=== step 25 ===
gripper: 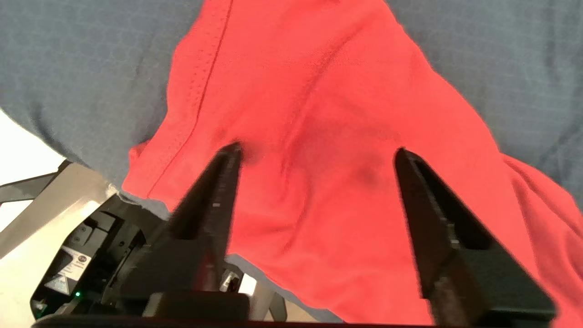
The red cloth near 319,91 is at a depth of 131 mm.
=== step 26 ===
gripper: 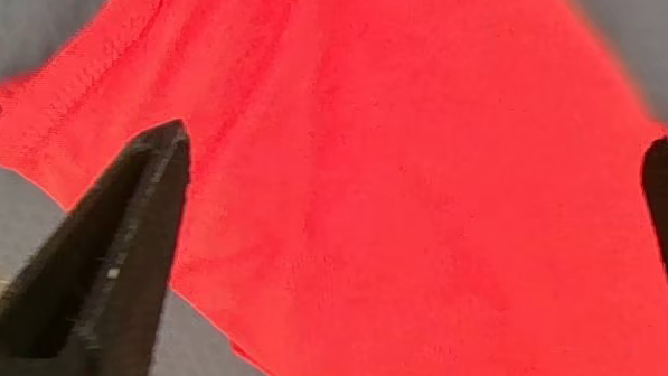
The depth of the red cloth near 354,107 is 220 mm.
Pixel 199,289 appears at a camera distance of 223 mm.
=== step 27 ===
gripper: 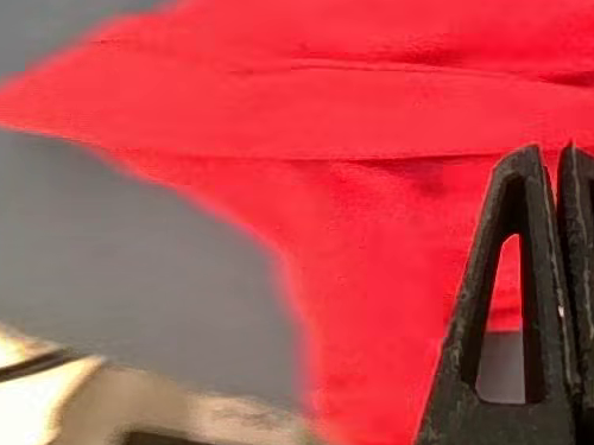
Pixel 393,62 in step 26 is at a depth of 220 mm.
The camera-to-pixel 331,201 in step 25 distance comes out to 141 mm.
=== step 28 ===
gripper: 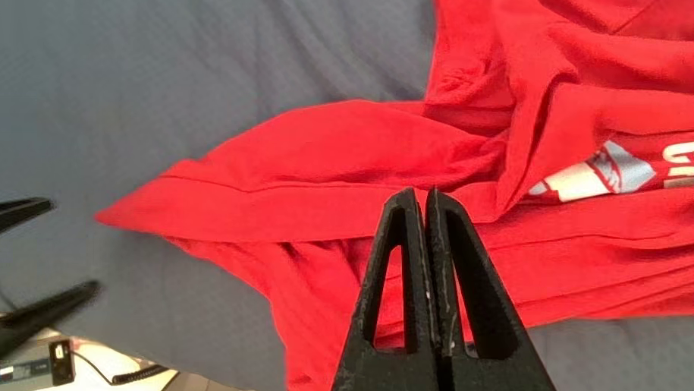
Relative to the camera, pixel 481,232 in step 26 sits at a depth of 229 mm.
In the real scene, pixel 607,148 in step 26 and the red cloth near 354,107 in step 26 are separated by 82 mm, point to point.
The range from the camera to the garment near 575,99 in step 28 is 255 mm.
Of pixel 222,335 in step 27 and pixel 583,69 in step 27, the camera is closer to pixel 583,69 in step 27.
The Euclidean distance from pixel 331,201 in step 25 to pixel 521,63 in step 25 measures 127 mm.
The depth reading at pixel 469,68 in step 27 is 303 mm.
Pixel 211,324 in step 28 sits 388 mm from the camera.
